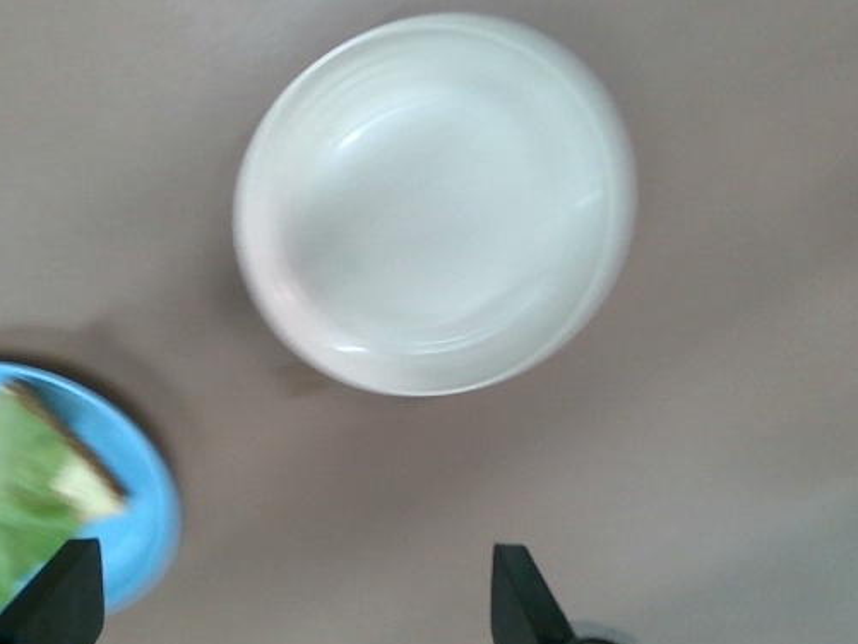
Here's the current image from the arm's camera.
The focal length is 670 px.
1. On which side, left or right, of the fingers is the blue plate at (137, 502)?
Left
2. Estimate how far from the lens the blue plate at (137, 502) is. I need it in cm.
43.1 cm
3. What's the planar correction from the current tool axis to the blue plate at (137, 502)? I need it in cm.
Left by 12.3 cm, then down by 9.2 cm
